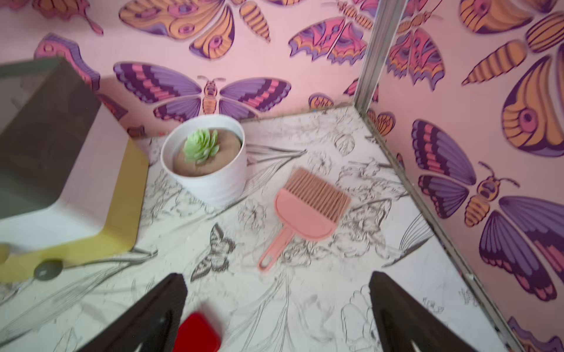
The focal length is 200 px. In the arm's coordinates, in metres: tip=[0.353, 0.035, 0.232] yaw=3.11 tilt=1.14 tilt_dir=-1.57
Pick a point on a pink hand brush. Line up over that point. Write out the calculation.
Pink hand brush: at (310, 204)
Where the gripper would land: (286, 323)
Gap right in the image: about 0.046 m
Gap up in the image: about 0.166 m
Image right, in the arm's axes = (cos(yaw), sin(yaw)) = (cos(3.11), sin(3.11)) = (-1.000, 0.032)
Image up, in the arm's axes = (-sin(yaw), cos(yaw)) = (-0.032, -1.000)
Move = gap right * image right + gap up * image up = 0.046 * (-1.000, 0.032) + 0.166 * (-0.032, -1.000) = (-0.051, -0.165) m
New position = tip + move = (0.353, 0.035) + (-0.051, -0.165) = (0.302, -0.130) m
Length of the move = sqrt((-0.051)^2 + (-0.165)^2) = 0.173 m
Lined up to begin with (within 0.02 m)? 0.173 >= 0.02, so no
